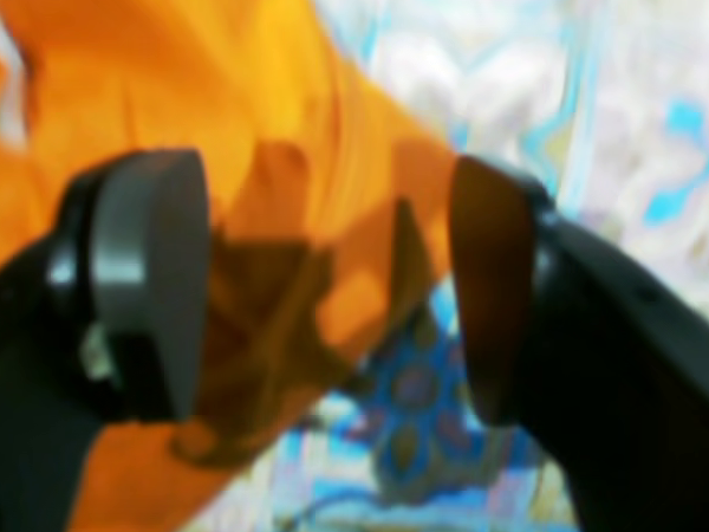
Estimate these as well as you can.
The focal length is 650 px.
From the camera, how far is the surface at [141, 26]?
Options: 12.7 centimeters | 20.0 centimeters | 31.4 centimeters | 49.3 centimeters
20.0 centimeters
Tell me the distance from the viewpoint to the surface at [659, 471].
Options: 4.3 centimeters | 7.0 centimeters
7.0 centimeters
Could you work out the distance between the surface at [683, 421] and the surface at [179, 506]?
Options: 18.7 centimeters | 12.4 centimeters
18.7 centimeters
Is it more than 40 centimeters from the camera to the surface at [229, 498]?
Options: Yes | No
No
